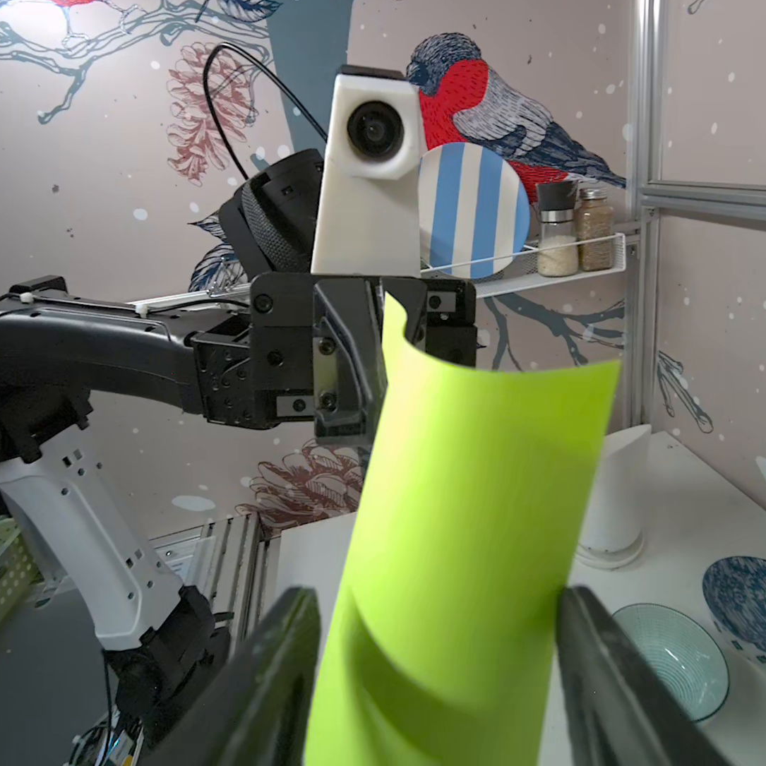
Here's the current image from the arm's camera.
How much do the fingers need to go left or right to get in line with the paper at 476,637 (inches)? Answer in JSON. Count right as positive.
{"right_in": 0.3}
